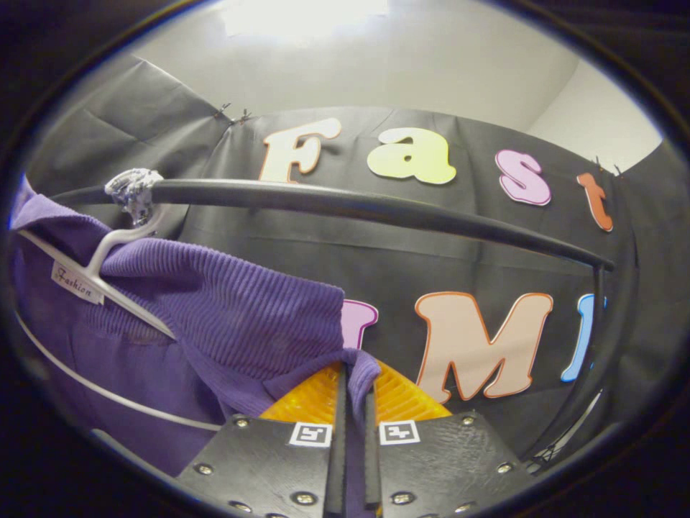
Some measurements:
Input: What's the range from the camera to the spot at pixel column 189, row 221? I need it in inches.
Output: roughly 23 in
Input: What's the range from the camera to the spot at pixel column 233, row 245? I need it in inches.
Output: roughly 22 in
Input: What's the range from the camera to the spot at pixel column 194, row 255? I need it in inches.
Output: roughly 5 in
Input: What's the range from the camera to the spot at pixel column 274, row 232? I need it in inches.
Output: roughly 21 in
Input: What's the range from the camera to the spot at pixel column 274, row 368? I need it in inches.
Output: roughly 5 in
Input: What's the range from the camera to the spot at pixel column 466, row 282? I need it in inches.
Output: roughly 17 in
